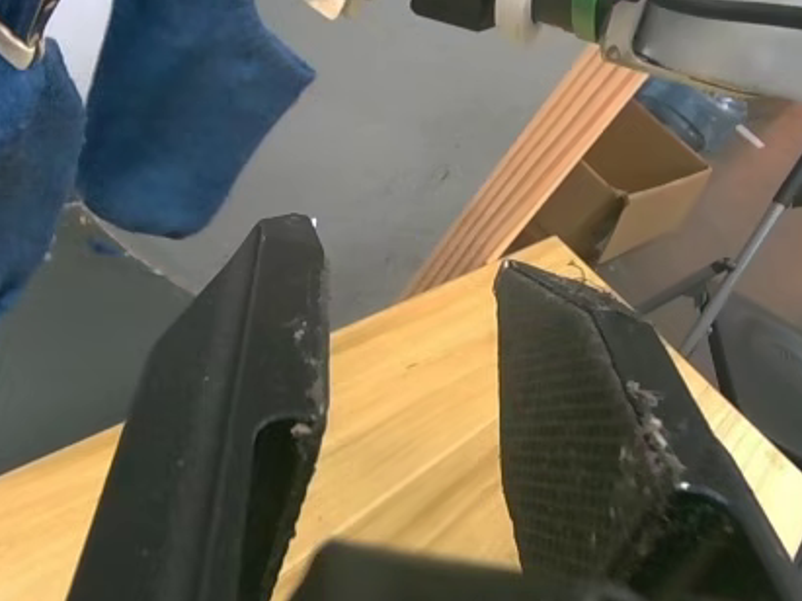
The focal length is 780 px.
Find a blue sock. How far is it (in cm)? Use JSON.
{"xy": [194, 80], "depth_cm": 31.7}
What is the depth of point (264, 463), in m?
0.064
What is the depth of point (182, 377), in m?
0.066
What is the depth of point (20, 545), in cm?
35.5
